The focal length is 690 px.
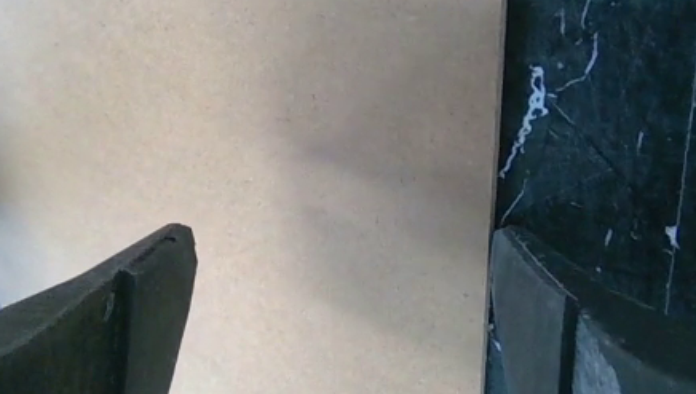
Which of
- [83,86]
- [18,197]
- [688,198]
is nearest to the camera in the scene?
[688,198]

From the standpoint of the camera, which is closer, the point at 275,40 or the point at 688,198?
the point at 688,198

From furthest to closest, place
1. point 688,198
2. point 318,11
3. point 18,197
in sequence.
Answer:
point 18,197
point 318,11
point 688,198

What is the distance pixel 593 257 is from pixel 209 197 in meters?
0.119

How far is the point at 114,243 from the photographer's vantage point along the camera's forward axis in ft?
0.889

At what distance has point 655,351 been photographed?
0.077 m

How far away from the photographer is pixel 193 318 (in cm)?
25.9

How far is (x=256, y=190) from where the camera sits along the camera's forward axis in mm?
197

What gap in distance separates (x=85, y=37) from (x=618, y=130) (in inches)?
6.46

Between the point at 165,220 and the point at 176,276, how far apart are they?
0.104 meters

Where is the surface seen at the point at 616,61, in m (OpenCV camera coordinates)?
(0.046, -0.023, 0.116)

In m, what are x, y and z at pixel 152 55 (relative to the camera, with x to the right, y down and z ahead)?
(-0.056, -0.041, 0.197)

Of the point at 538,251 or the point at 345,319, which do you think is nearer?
the point at 538,251

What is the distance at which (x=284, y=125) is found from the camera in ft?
0.575

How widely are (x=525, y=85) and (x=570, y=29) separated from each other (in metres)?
0.015

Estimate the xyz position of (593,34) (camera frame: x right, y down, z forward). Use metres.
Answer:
(0.042, -0.028, 0.116)

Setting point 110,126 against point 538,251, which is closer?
point 538,251

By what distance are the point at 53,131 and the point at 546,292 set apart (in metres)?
0.212

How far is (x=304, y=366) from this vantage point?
0.225m

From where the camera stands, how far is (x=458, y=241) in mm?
157

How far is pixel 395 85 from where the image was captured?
0.147 meters

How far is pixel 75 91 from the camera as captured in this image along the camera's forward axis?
0.769ft

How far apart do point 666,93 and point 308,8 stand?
0.251ft
